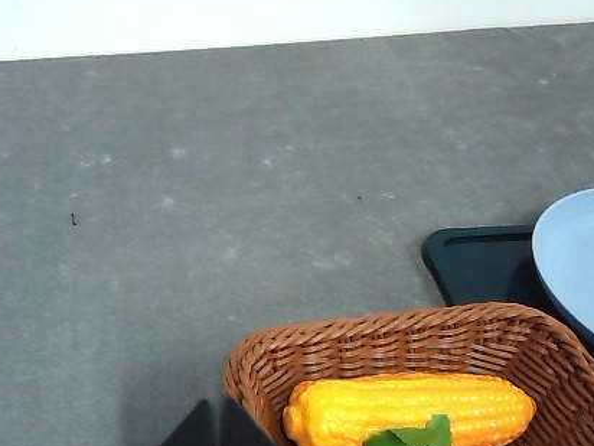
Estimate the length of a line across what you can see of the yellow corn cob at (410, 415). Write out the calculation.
Actual span ≈ 13.8 cm
Edges: (285, 425), (535, 406)
Span in the image = √((535 − 285)² + (425 − 406)²) = 251 px
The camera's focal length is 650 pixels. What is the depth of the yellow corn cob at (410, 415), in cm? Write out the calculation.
Distance from the camera = focal length × actual span ÷ span in the image = 650 × 13.8 ÷ 251 = 35.7 cm
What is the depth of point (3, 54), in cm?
73.2
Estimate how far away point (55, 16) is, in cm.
71.5
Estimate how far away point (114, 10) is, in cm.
72.1
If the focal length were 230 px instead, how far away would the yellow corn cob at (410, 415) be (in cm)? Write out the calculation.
Distance from the camera = focal length × actual span ÷ span in the image = 230 × 13.8 ÷ 251 = 12.6 cm
